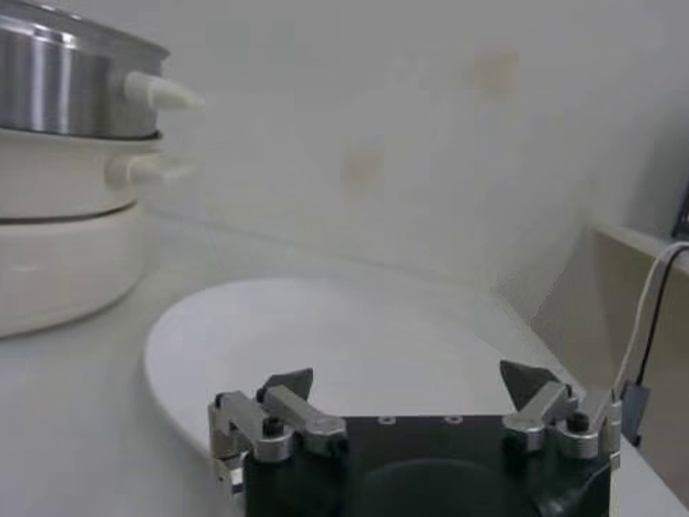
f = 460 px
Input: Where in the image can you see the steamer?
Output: column 35, row 83
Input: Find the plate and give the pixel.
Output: column 330, row 337
